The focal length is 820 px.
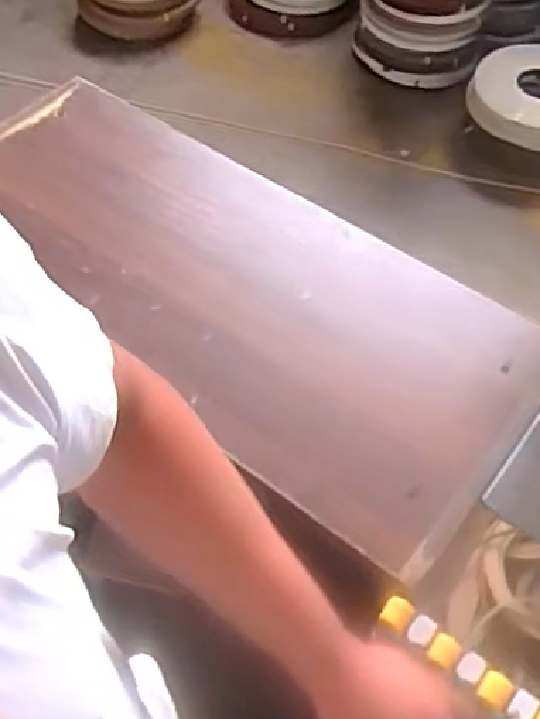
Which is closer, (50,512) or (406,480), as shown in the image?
(50,512)

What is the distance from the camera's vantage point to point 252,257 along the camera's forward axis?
3.315 ft

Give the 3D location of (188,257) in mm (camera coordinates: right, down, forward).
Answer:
(-100, -125, 1001)

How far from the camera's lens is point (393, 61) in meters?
2.665

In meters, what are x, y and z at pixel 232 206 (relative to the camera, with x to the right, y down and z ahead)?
(-0.048, -0.197, 1.049)

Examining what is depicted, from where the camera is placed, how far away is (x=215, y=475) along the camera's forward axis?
54.5 cm

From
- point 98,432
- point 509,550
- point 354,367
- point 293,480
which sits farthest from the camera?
point 509,550

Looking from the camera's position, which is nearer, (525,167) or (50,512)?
(50,512)

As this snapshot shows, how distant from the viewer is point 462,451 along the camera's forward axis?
84.6cm

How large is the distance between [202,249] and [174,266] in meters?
0.048

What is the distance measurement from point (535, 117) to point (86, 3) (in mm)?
1481

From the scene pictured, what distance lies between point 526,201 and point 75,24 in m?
1.578

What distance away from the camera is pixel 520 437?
2.828ft

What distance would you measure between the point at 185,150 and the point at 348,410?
446 millimetres

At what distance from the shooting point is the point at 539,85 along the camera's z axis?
95.75 inches

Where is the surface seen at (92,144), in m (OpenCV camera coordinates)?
(-0.240, -0.291, 1.096)

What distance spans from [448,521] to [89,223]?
0.563 meters

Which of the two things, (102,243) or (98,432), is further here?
(102,243)

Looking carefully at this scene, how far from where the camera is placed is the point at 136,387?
529 millimetres

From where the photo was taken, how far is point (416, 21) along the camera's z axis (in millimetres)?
2536

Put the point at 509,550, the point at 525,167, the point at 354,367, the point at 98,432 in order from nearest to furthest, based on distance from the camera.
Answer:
the point at 98,432, the point at 354,367, the point at 509,550, the point at 525,167

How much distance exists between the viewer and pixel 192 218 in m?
1.048

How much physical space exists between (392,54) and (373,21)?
0.124 m
